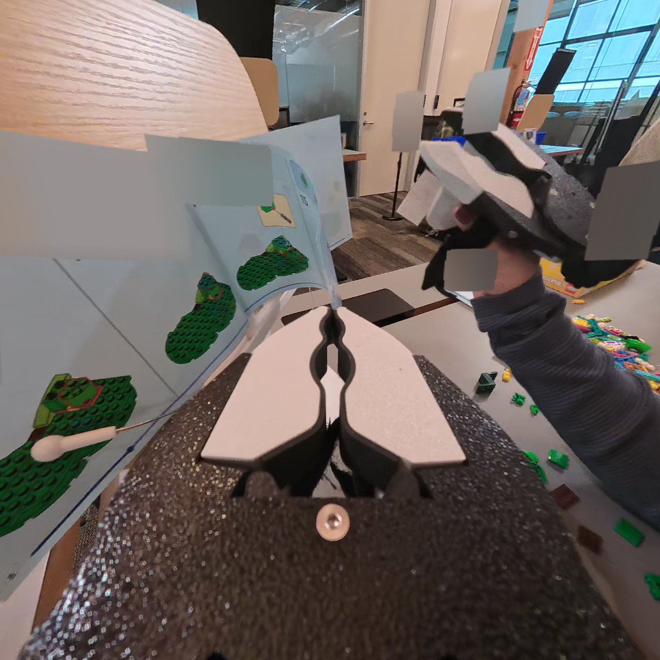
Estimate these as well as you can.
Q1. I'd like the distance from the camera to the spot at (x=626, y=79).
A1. It's roughly 3.758m from the lens.

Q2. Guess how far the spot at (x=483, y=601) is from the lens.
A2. I'd estimate 0.041m.

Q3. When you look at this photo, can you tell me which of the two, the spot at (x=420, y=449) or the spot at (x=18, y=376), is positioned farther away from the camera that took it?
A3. The spot at (x=18, y=376).

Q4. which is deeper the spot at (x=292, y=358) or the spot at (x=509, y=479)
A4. The spot at (x=292, y=358), by depth.

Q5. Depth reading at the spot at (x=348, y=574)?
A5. 0.043m or so.

